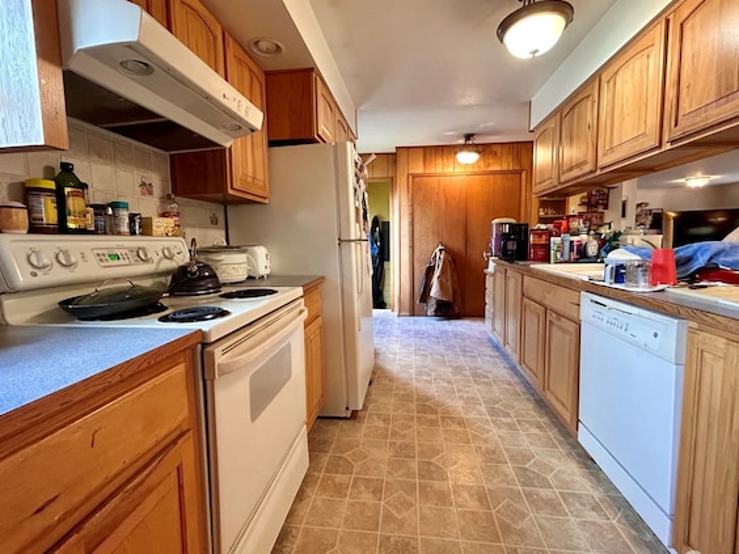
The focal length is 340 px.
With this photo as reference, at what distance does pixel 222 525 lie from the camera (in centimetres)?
93

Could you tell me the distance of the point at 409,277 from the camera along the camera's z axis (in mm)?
4771

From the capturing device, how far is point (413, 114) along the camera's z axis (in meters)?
3.39

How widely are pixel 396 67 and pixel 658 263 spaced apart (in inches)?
79.3

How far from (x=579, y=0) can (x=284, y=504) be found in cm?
273

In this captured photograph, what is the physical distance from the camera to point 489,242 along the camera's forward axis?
178 inches

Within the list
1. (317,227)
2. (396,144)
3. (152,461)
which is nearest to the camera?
(152,461)

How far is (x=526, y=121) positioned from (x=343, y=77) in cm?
217

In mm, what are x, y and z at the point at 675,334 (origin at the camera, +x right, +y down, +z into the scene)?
(937, 175, 1065)

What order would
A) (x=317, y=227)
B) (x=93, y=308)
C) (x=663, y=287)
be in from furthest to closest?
(x=317, y=227), (x=663, y=287), (x=93, y=308)

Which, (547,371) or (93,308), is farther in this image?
(547,371)

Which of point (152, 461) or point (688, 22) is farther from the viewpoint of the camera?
point (688, 22)

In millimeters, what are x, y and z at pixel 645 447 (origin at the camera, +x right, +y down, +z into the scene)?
(960, 591, 1216)

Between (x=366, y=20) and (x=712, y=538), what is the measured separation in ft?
8.30

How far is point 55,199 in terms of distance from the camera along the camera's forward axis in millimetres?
1038

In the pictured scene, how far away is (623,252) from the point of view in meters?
1.49

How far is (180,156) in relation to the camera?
1.64 m

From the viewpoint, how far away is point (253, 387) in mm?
1087

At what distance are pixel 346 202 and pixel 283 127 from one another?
594 mm

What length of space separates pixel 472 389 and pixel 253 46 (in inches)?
97.9

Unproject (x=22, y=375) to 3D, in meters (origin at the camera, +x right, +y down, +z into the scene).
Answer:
(-0.56, 0.16, 0.55)

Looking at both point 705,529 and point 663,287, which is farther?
point 663,287

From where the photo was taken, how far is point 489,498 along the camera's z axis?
1.45 m
